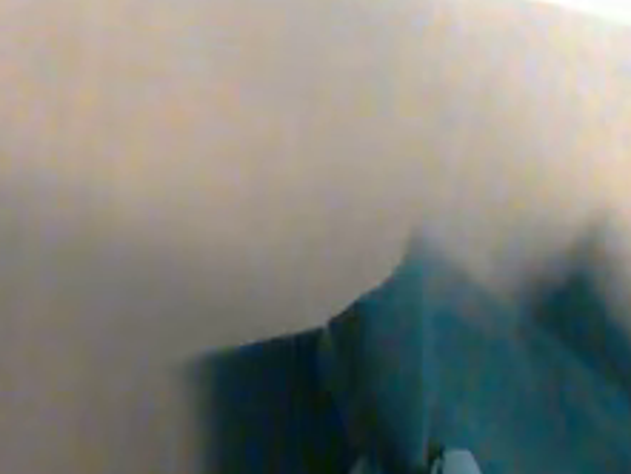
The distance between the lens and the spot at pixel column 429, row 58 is 33 centimeters.
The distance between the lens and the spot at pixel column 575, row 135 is 35 centimeters.
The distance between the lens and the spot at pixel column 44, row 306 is 22 centimeters.
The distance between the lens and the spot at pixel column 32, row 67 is 26 centimeters.
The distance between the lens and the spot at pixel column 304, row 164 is 28 centimeters.
